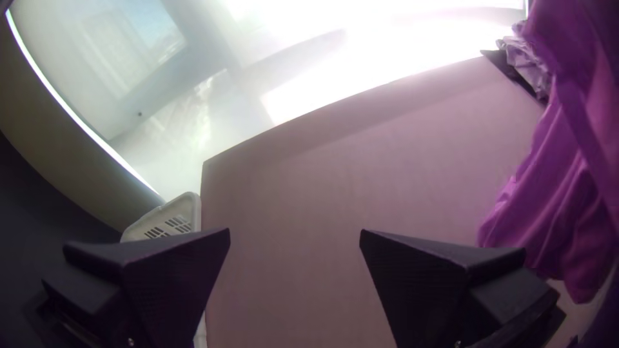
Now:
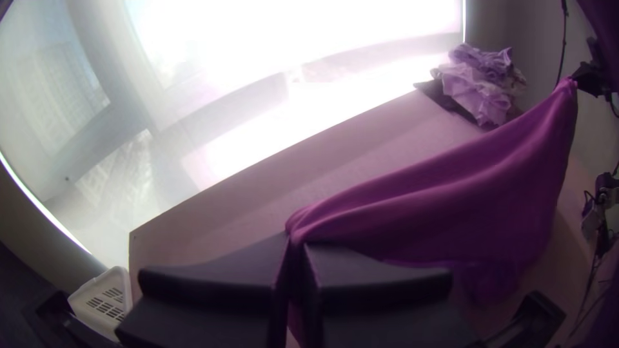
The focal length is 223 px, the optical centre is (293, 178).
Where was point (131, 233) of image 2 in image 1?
[205, 162]
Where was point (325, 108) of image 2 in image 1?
[398, 61]
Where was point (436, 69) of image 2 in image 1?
[501, 40]
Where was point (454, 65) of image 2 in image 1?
[516, 38]
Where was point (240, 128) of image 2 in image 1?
[318, 71]
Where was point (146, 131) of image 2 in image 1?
[225, 71]
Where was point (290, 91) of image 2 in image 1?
[366, 42]
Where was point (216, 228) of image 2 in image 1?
[295, 156]
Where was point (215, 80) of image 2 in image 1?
[296, 26]
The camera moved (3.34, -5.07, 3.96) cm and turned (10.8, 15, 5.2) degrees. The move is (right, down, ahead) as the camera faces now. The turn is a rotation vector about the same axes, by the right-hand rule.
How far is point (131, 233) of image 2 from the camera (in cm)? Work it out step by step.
In image 1: (205, 162)
Lens distortion: too large to triangulate
Depth by eye ≈ 43.7 cm
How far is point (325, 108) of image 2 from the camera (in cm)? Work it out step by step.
In image 1: (398, 61)
Lens distortion: too large to triangulate
Depth by eye ≈ 63.5 cm
